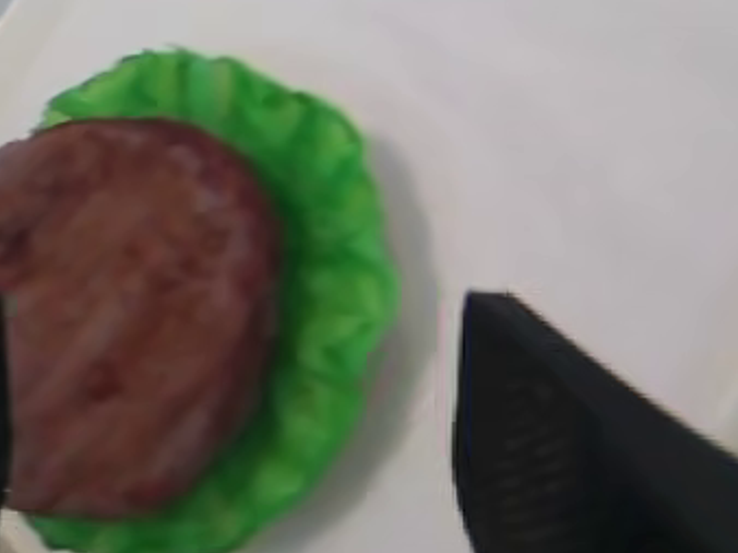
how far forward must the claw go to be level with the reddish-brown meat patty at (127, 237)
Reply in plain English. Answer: The fingertips would come level with the reddish-brown meat patty at (127, 237) after a forward move of 0.100 meters.
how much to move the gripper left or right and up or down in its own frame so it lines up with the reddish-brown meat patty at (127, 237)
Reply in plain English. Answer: To center the reddish-brown meat patty at (127, 237) on the tool axis, the gripper moves 0.022 meters left and 0.034 meters down.
